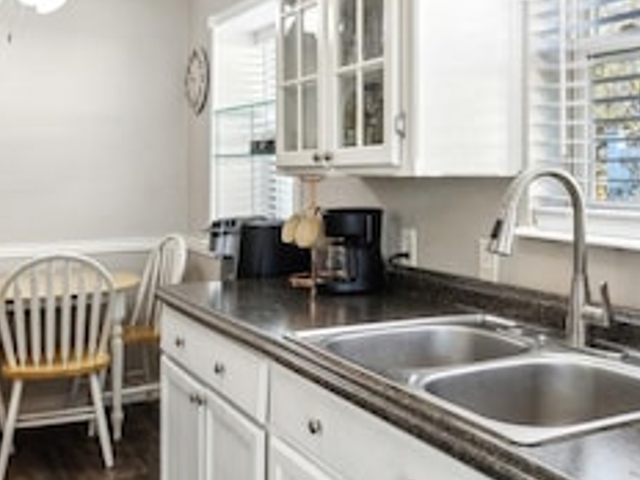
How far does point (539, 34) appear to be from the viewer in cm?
213

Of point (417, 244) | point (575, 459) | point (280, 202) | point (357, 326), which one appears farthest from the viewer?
point (280, 202)

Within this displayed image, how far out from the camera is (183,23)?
482 centimetres

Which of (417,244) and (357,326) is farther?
(417,244)

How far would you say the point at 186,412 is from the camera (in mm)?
2529

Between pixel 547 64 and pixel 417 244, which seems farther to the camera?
pixel 417 244

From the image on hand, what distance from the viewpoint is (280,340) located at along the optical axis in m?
1.89

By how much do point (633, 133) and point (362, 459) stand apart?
983mm

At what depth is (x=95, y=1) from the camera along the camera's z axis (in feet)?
15.1

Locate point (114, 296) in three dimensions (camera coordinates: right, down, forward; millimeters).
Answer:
(-901, 232, 3930)

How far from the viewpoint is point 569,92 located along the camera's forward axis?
6.82 feet

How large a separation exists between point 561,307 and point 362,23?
0.94 meters

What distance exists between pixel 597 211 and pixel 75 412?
3051mm

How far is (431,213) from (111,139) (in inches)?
108

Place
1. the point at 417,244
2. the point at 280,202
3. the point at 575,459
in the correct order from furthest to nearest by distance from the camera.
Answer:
1. the point at 280,202
2. the point at 417,244
3. the point at 575,459

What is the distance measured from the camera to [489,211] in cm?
225

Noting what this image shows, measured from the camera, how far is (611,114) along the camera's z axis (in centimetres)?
195

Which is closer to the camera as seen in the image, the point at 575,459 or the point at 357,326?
the point at 575,459

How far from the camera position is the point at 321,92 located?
249cm

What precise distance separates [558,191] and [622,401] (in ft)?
2.17

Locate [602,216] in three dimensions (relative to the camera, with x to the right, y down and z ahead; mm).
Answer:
(691, -60, 1969)

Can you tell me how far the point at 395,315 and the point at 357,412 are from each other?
2.11ft

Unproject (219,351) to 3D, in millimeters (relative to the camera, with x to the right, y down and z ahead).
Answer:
(-247, 276, 2240)
